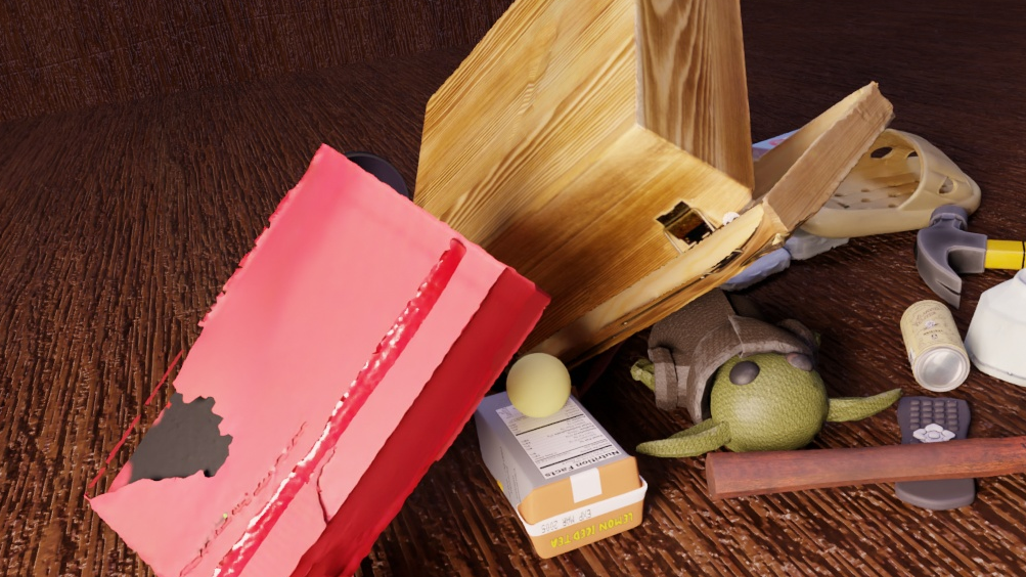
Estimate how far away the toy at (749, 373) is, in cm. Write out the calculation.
Edge pixels: (660, 406), (898, 388)
Real span ≈ 16.1 cm
Span in pixels = √((898 − 660)² + (406 − 388)²) = 239 px
Focal length ≈ 940 px
Depth = focal length × real span / span in pixels = 940 × 16.1 / 239 = 63.3 cm
